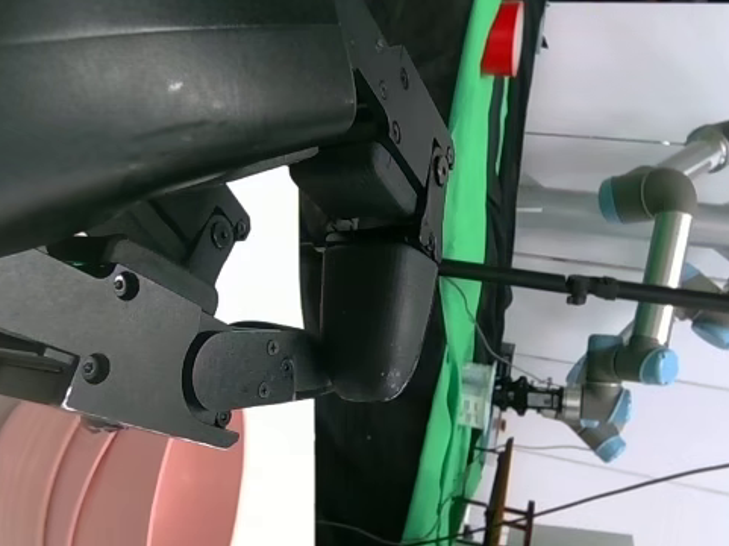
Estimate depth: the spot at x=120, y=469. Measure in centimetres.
22.2 cm

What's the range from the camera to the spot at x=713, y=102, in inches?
66.1 in

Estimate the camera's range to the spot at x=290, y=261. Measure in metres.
0.553 m

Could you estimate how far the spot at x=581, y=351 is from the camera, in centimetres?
199.4 cm

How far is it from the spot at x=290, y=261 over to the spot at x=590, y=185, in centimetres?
151.9 cm

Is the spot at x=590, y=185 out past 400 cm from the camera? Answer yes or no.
no

